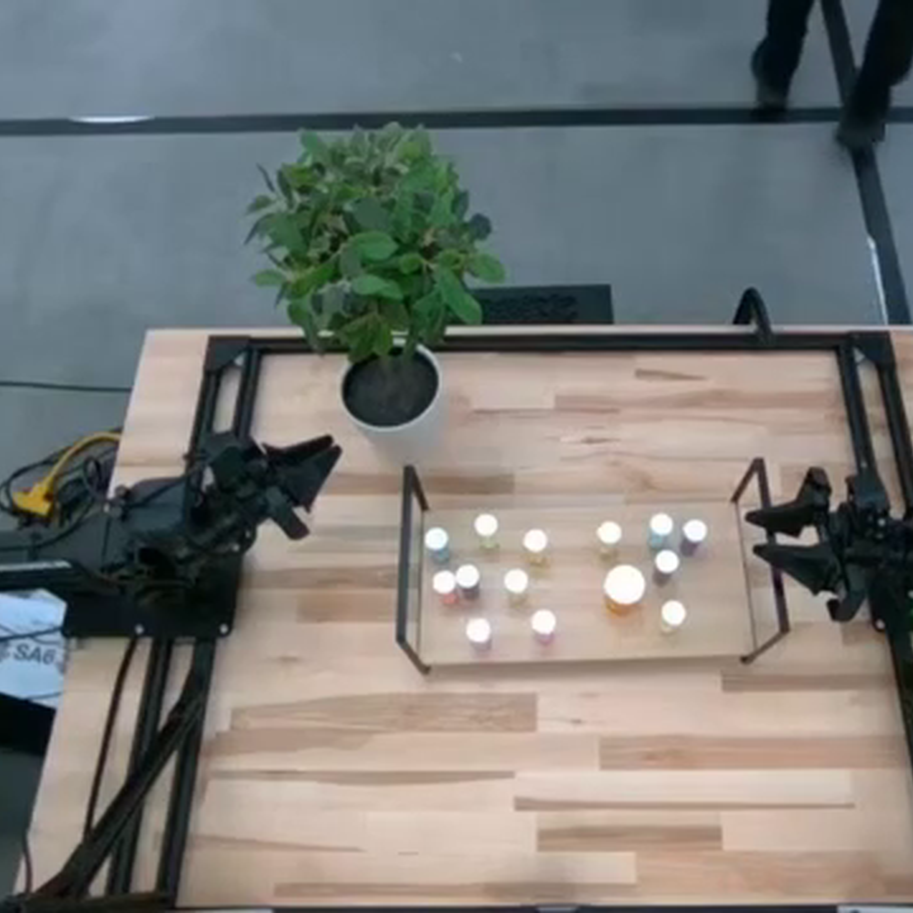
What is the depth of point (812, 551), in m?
0.819
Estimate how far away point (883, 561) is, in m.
0.837
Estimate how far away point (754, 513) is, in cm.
87.3
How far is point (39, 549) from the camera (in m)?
0.852
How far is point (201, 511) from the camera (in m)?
0.858
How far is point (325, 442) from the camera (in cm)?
92.8
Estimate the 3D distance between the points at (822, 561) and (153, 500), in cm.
66.4
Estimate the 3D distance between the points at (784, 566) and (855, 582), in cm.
7.9
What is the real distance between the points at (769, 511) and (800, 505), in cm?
3.3
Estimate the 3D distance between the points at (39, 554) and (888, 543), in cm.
88.6
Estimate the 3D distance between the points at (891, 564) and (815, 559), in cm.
9.2
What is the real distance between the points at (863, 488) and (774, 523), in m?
0.110
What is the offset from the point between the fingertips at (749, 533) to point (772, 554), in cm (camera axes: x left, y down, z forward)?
-1.6, 1.8, -2.7
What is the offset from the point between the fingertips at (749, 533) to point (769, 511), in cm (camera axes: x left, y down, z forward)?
-2.6, -2.3, 1.6
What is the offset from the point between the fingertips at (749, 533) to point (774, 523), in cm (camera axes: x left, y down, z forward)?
-3.5, -0.8, 2.8
